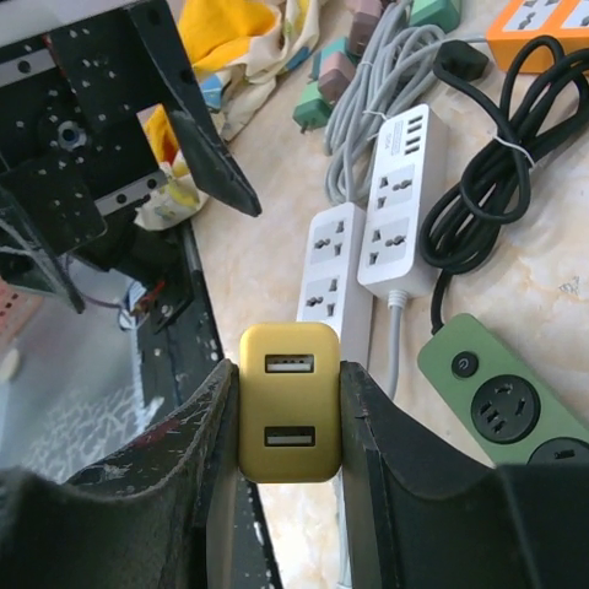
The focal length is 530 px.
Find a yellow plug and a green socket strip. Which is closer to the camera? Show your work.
Yellow plug: at (287, 350), depth ≈ 13.3 cm
Green socket strip: at (527, 430), depth ≈ 26.0 cm
Comparison: 13.3 < 26.0
Answer: yellow plug
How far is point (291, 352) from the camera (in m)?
0.13
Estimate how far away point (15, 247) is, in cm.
24.9
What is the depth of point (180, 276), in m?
0.64
